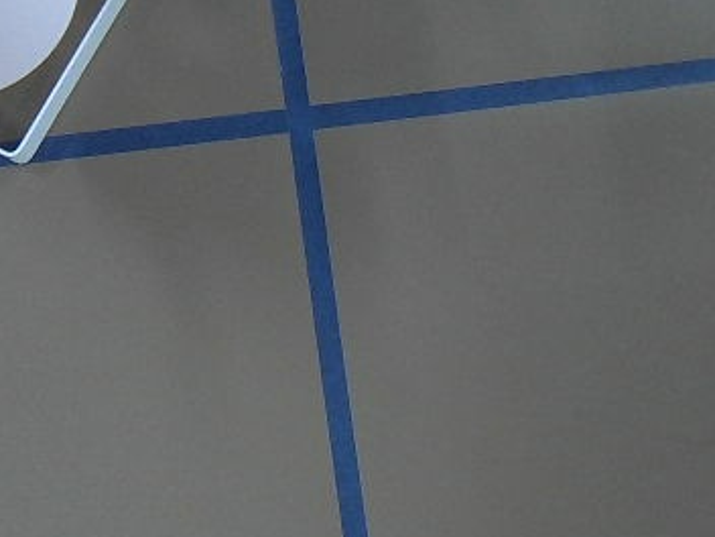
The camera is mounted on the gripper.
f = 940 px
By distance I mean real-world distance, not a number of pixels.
Prompt: Measure the straight-line distance from the point at [488, 395] to the point at [330, 279]. Round it.
Response: 0.08 m

Prompt: What is the true 3D distance from the point at [368, 476] to the point at [608, 460]? Round it.
Response: 0.10 m

Prompt: Depth of the point at [57, 127] from the viewer? Round it.
Response: 0.39 m

Prompt: Length of the straight line joining the point at [57, 127] and the point at [525, 121]? Round it.
Response: 0.19 m

Prompt: Report the depth value at the point at [295, 273]. Round it.
Response: 0.39 m

Prompt: What is the distance between the camera and the point at [525, 121]? Round it.
Response: 0.40 m

